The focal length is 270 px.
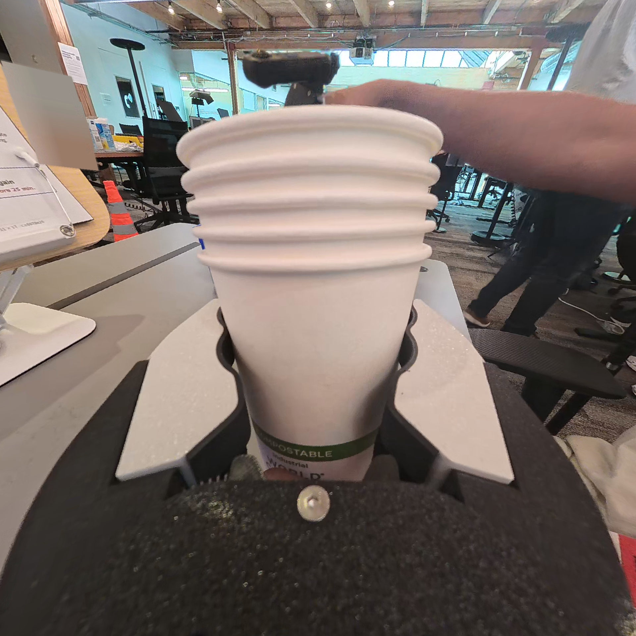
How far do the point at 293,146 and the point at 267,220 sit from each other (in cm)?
1.8

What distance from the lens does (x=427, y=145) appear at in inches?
2.89

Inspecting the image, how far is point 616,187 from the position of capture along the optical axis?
0.304 m

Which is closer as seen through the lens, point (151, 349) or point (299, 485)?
point (299, 485)

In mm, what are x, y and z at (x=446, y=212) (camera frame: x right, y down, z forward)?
(2334, -1925, 4852)

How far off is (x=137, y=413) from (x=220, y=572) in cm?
4.5

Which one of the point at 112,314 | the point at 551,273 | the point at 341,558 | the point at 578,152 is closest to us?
the point at 341,558

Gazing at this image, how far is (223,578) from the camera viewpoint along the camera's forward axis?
0.133 feet

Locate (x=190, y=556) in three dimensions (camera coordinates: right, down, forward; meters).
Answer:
(-0.020, 0.038, 0.043)

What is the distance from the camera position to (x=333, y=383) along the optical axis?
0.286 feet

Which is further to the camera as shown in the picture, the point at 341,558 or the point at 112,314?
the point at 112,314

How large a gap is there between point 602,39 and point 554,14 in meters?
6.541

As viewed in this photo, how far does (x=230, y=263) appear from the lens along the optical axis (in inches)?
2.88

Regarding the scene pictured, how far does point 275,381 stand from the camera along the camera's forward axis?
90 millimetres

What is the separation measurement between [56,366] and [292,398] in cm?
34.6

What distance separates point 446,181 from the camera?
374.8cm

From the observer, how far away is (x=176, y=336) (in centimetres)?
9.7

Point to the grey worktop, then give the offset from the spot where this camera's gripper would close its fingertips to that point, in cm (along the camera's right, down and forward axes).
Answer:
(113, 309), offset (-29.9, -0.2, 24.9)
